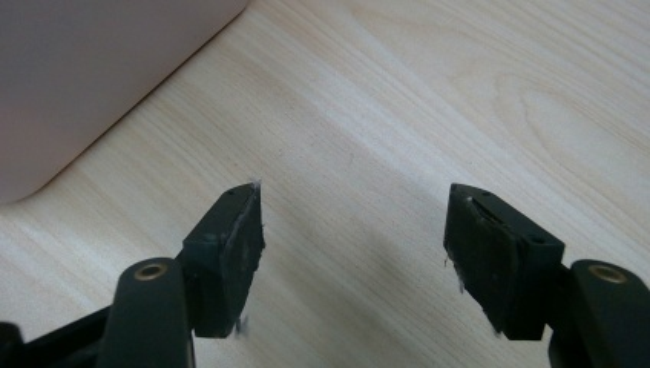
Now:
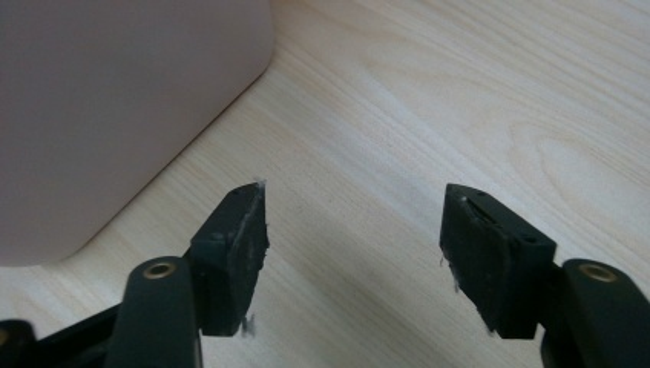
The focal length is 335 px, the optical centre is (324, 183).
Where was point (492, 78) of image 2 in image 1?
[479, 29]
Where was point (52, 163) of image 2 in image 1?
[0, 74]
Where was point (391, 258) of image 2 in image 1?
[374, 202]
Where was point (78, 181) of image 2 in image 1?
[34, 104]
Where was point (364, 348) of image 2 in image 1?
[345, 291]
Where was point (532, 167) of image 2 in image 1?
[516, 117]
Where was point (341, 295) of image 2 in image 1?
[322, 238]
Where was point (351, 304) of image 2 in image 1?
[333, 247]
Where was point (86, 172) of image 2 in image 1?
[44, 94]
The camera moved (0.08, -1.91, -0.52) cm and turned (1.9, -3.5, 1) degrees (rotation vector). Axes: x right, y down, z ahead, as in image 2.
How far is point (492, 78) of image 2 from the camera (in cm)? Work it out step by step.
Same point in image 1: (479, 29)
Lens distortion: small
Without the rotation = (479, 29) rotated by (-1.9, 3.5, -1) degrees = (499, 35)
Shift in y = 35 - 78 = -43 px
Pixels from centre = 35 - 183 = -148 px
Depth = (focal length * move down - pixels from centre * move ahead) / shift = (335 * (-1.91) - (-148) * (-0.52)) / (-43) = (-639.85 - 76.96) / (-43) = -716.81 / (-43) = 16.7 cm
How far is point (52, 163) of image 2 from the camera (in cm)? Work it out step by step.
Same point in image 1: (0, 74)
Lens distortion: small
Without the rotation = (0, 74) rotated by (-1.9, 3.5, -1) degrees = (39, 97)
Shift in y = 97 - 163 = -66 px
Pixels from centre = 97 - 183 = -86 px
Depth = (focal length * move down - pixels from centre * move ahead) / shift = (335 * (-1.91) - (-86) * (-0.52)) / (-66) = (-639.85 - 44.72) / (-66) = -684.57 / (-66) = 10.4 cm
